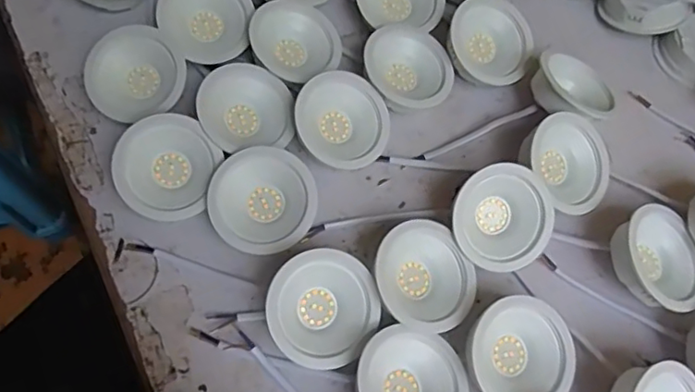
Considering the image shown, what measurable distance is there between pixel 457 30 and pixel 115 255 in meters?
0.306

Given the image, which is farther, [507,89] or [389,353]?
[507,89]

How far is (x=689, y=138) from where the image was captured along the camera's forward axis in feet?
1.533

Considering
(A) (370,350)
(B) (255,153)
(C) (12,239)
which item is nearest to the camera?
(A) (370,350)

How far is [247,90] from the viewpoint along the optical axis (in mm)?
433

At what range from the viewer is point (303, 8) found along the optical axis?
1.527 ft

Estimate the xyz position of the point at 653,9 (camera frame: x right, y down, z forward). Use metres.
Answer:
(0.251, -0.152, 0.480)

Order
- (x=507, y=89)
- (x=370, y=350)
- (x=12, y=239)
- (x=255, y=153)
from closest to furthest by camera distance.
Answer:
(x=370, y=350), (x=255, y=153), (x=507, y=89), (x=12, y=239)

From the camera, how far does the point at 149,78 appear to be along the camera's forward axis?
0.447 m

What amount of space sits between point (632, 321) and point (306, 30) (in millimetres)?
323

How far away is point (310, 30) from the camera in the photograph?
1.541 feet

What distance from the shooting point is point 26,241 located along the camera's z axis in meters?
1.221

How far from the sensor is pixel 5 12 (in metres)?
0.493

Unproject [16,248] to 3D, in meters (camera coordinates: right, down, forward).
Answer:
(-0.683, 0.108, 1.210)

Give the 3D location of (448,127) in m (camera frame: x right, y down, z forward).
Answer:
(0.081, -0.055, 0.469)

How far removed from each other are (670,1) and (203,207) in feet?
1.322

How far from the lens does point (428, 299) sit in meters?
0.393

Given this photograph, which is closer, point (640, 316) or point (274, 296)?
point (274, 296)

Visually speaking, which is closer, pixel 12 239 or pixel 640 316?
pixel 640 316

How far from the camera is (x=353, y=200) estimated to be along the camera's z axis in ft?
1.429

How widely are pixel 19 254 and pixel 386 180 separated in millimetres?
1055

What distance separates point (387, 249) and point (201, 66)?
204 millimetres
